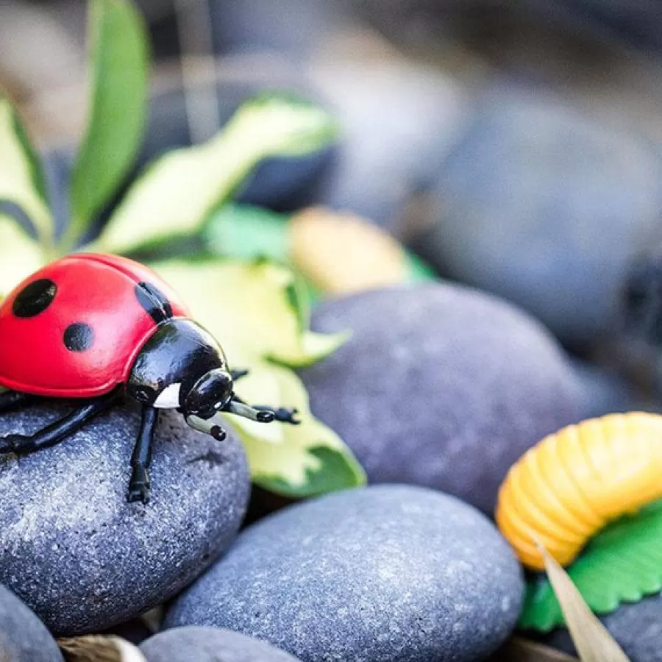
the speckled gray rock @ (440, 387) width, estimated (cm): 6.7
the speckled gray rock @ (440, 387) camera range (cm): 31.8
